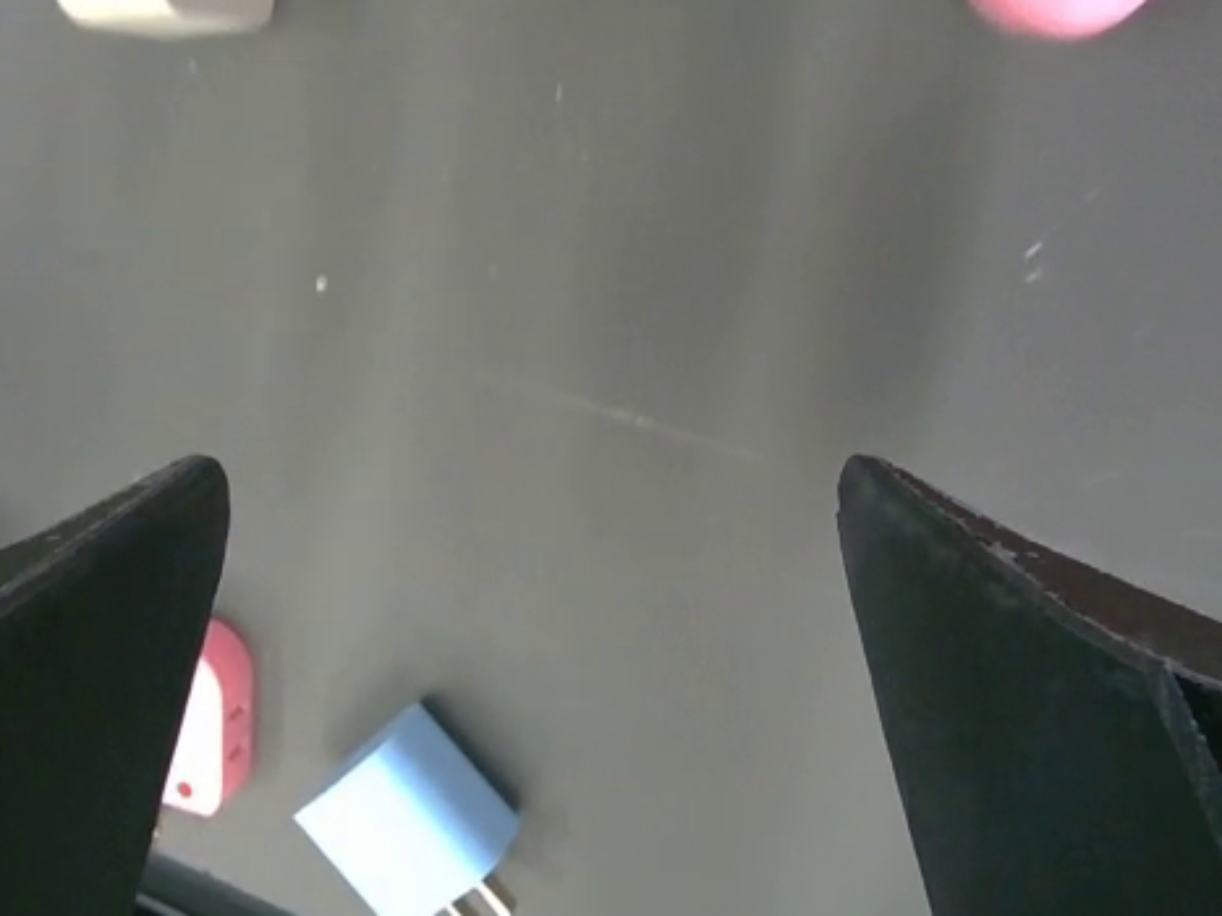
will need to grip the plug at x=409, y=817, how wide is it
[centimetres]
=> I'd say 4.4 centimetres.
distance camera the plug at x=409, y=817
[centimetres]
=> Close to 25.8 centimetres.
